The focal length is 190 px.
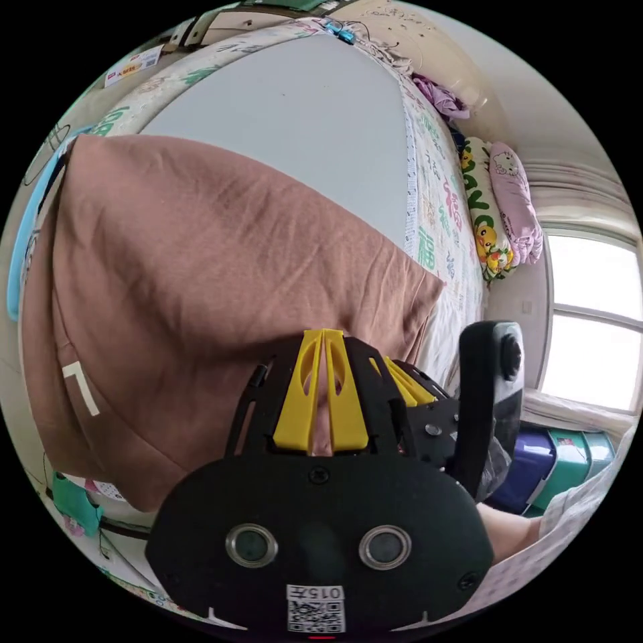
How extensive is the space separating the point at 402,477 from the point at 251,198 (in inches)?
7.66

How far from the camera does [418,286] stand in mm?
288

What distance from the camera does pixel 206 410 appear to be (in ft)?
0.401

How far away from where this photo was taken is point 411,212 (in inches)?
11.96

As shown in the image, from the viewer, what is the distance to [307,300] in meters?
0.168

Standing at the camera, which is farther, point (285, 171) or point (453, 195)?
point (453, 195)

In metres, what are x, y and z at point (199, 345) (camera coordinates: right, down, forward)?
(-0.088, 0.013, 0.116)

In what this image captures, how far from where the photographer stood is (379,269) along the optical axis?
22.4 cm

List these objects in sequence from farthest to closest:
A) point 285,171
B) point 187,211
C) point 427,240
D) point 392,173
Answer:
point 427,240 → point 392,173 → point 285,171 → point 187,211

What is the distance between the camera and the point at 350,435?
2.46 inches

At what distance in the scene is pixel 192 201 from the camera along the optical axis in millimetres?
98

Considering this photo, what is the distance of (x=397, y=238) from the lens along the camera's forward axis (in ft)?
0.911

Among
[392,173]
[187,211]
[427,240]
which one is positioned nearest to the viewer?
[187,211]

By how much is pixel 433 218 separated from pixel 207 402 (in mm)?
537

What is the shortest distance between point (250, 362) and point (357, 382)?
0.090 meters

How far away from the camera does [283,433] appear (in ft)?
0.208

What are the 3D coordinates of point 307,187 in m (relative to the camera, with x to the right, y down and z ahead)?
(-0.016, -0.138, 0.153)

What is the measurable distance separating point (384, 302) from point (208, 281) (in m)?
0.199

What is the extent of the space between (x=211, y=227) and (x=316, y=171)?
0.132m

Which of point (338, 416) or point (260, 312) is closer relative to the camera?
point (338, 416)

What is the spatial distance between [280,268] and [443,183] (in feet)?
2.171

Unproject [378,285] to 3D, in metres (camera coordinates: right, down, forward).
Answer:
(0.066, -0.052, 0.223)

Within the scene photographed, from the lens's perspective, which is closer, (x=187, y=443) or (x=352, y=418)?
(x=352, y=418)
